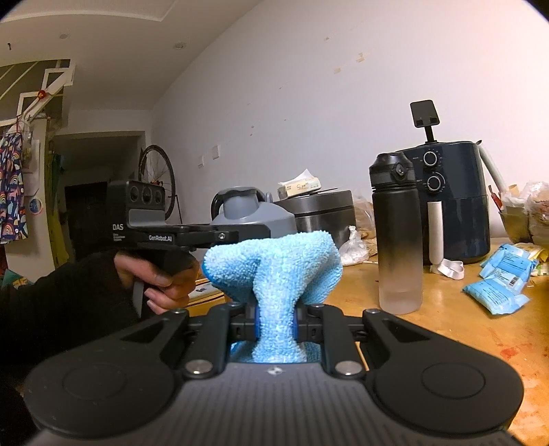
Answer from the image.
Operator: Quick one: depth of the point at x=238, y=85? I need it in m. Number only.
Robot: 1.50
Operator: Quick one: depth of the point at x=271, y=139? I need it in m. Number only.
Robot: 1.39
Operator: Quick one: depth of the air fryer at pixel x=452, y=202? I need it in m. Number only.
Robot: 0.47
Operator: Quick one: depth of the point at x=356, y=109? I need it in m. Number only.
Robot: 1.01
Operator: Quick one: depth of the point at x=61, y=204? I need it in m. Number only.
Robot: 3.02
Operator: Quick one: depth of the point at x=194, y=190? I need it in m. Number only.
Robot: 2.06
